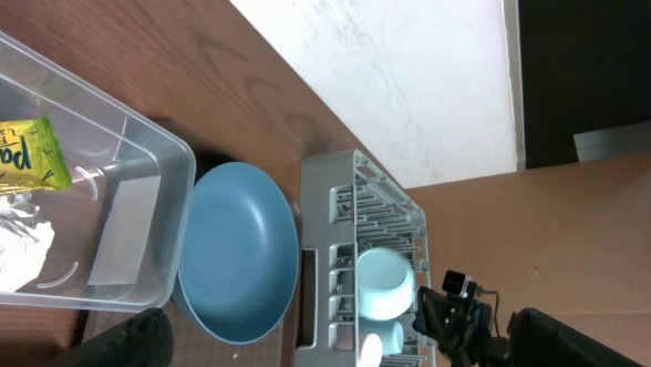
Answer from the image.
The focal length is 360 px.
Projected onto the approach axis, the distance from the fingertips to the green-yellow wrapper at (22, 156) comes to 5.8 inches.
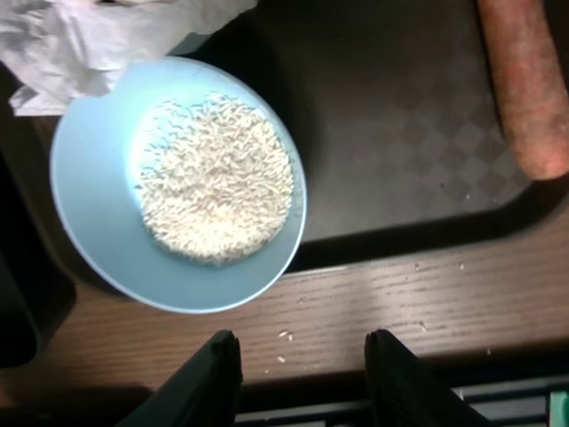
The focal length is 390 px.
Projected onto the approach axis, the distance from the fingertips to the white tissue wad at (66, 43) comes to 3.3 inches.
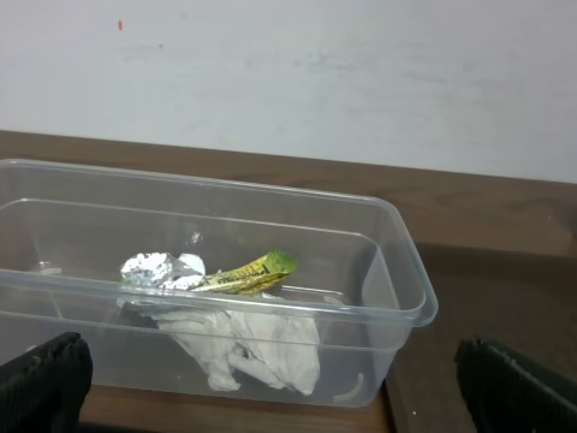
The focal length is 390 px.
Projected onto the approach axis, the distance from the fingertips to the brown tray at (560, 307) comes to 8.8 inches.
